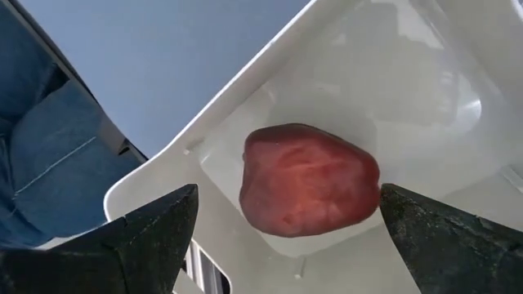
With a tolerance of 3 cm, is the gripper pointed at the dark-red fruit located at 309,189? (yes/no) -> yes
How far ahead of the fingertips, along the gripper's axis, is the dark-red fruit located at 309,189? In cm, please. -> around 1.2 cm
